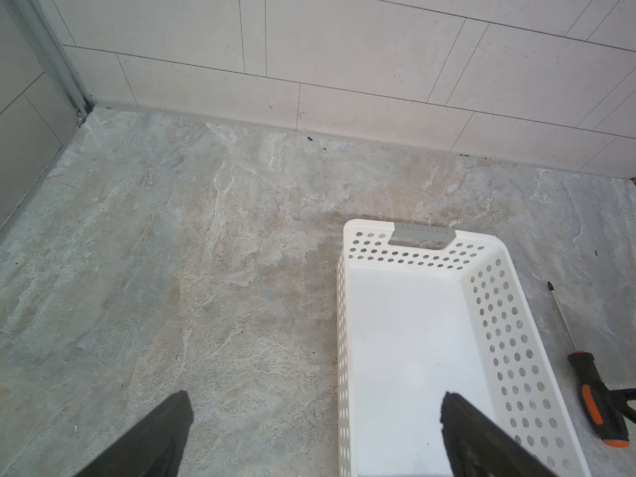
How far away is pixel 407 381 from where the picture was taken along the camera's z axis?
12.10 inches

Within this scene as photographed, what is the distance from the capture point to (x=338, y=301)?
1.085 feet

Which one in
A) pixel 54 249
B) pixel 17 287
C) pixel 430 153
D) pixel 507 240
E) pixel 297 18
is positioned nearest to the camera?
pixel 17 287

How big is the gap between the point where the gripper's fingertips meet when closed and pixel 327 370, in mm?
226

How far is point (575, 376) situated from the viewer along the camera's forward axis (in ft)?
1.08

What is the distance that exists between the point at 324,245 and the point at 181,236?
19.5 cm

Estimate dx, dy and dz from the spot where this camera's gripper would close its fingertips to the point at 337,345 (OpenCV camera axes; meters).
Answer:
(0.022, 0.068, 0.223)

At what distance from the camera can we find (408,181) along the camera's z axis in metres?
0.47

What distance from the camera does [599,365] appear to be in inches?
13.34

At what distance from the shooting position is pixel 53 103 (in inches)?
17.19

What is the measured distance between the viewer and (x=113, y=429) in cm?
25.5

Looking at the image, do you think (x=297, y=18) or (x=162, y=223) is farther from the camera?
(x=297, y=18)

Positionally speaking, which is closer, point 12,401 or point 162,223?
point 12,401

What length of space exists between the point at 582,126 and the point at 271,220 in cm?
61.0

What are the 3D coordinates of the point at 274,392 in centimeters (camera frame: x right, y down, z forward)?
(-4.7, 15.5, 28.5)

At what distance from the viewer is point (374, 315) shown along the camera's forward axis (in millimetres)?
343

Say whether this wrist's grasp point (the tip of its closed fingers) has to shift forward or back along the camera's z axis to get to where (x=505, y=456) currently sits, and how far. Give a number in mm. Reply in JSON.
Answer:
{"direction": "back", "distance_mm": 27}

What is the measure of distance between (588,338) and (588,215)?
0.770 ft

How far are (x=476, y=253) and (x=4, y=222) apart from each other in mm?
645

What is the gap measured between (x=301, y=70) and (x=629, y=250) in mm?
621

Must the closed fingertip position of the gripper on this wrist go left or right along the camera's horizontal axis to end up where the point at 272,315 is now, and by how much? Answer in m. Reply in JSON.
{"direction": "left", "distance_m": 0.056}

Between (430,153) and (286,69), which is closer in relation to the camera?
(286,69)

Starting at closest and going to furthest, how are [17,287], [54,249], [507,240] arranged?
[17,287] → [54,249] → [507,240]

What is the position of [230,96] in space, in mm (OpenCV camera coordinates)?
(-157, -238, 483)

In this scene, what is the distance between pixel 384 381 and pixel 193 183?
371 millimetres

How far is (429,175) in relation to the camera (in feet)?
1.58

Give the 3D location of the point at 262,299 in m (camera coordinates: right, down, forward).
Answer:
(-0.069, 0.072, 0.333)
